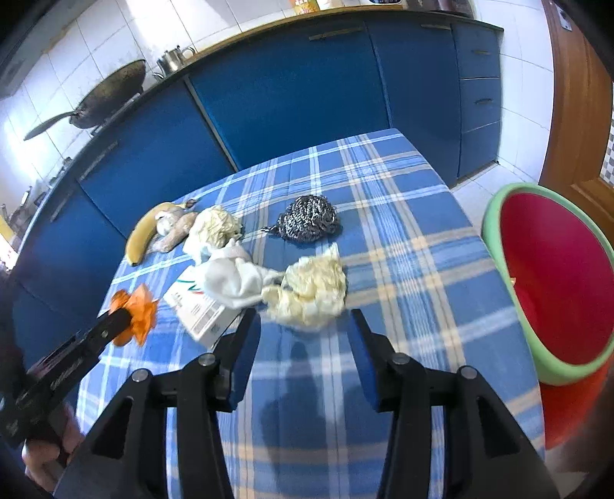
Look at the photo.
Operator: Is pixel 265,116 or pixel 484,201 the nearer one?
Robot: pixel 265,116
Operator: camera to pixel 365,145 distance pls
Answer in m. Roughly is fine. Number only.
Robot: 0.32
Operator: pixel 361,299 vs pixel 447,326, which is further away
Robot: pixel 361,299
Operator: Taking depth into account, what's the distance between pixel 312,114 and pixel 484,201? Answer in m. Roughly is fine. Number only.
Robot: 0.85
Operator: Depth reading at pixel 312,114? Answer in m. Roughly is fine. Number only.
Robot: 0.52
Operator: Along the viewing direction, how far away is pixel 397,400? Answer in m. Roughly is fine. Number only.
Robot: 0.06
